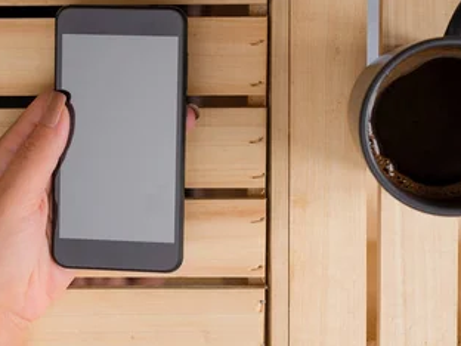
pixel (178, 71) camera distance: 70.6 centimetres
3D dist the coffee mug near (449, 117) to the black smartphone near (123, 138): 19.0 centimetres
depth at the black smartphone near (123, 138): 71.2 centimetres
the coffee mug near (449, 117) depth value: 67.0 centimetres
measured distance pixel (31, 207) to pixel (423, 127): 23.4 centimetres
